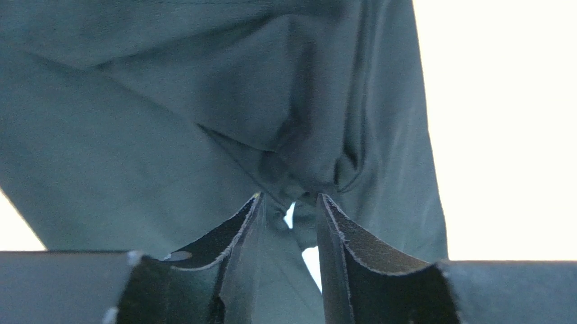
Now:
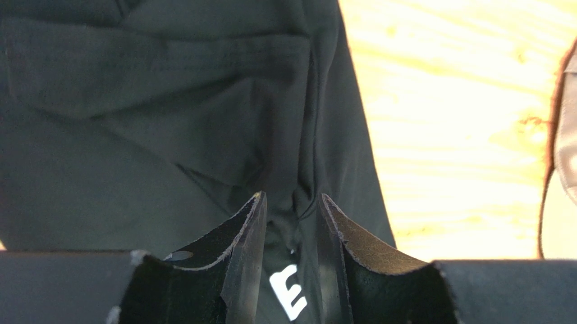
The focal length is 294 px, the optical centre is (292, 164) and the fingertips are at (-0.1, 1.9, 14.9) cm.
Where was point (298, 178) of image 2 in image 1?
[343, 143]
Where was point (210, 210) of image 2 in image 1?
[238, 178]
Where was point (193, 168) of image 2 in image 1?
[217, 130]
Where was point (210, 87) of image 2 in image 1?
[236, 28]
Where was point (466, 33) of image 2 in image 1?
out of view
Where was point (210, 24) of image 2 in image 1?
out of view
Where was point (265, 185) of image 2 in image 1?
[302, 152]
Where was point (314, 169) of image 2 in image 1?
[362, 133]
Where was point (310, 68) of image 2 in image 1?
[364, 1]
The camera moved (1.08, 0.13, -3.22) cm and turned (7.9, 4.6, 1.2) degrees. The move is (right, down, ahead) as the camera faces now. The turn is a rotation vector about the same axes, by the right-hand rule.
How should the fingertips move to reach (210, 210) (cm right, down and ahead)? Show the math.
Same point in image 1: (238, 178)
Lens distortion: small
With the camera's turn undone = (238, 178) rotated by (-7.9, -4.6, -1.2) degrees = (213, 221)
Disparity in y = 221 - 210 = 11 px
Pixels from centre = 221 - 164 = 57 px
Depth = (focal length * move down - pixels from centre * move ahead) / disparity = (294 * 0.13 - 57 * (-3.22)) / 11 = (38.22 - (-183.54)) / 11 = 221.76 / 11 = 20.2 cm
Right of the camera = (x - centre x) * depth / focal length = (210 - 292) * 20.2 / 294 = -5.6 cm
Down from the camera = (y - centre y) * depth / focal length = (210 - 164) * 20.2 / 294 = 3.2 cm
From the fingertips = (right, down, depth) - fingertips = (-5.6, 3.2, 20.2) - (-0.1, 1.9, 14.9) = (-5.5, 1.3, 5.3) cm
Would the fingertips close on that exact spot? no
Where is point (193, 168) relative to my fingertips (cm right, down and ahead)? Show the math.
Same point in image 1: (217, 130)
Lens distortion: small
With the camera's turn undone = (217, 130) rotated by (-7.9, -4.6, -1.2) degrees = (192, 172)
Disparity in y = 172 - 168 = 4 px, too small to triangulate
Depth by eye ~ 19.4 cm
Right of the camera = (x - centre x) * depth / focal length = (193 - 292) * 19.4 / 294 = -6.5 cm
Down from the camera = (y - centre y) * depth / focal length = (168 - 164) * 19.4 / 294 = 0.3 cm
From the fingertips = (right, down, depth) - fingertips = (-6.5, 0.3, 19.4) - (-0.1, 1.9, 14.9) = (-6.4, -1.6, 4.5) cm
Would the fingertips close on that exact spot? no
